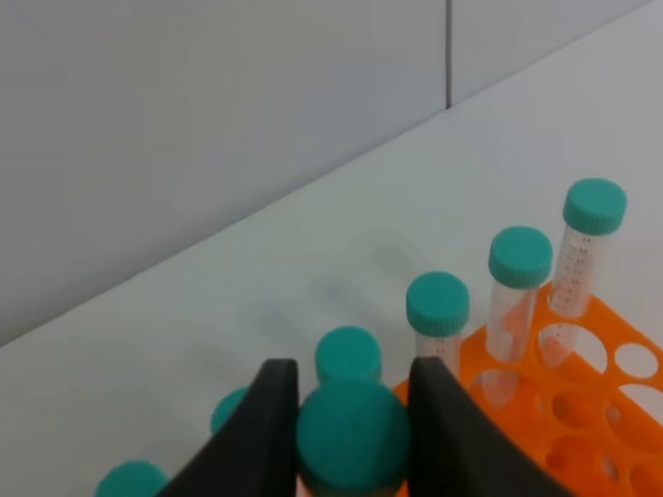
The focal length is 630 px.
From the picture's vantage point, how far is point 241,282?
424mm

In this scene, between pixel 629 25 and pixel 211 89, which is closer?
pixel 211 89

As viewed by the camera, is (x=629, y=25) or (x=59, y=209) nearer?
(x=59, y=209)

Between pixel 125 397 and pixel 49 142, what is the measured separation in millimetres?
162

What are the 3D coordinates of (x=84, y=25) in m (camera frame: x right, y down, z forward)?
(-0.141, -0.126, 0.366)

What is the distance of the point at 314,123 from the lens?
1.648ft

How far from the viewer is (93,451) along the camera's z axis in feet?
1.11

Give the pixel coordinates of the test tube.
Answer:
(352, 436)

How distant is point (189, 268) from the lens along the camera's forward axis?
443 mm

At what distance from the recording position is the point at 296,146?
19.81 inches

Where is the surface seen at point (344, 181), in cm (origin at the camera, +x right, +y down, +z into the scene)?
(1.2, -5.0, 49.6)

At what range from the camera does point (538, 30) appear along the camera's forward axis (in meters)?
0.59

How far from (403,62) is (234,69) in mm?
156

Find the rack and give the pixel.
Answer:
(580, 415)

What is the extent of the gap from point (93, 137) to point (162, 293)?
0.11 meters

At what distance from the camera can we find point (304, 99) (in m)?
0.48

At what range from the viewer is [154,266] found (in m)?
0.45

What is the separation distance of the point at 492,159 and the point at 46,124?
1.031 ft
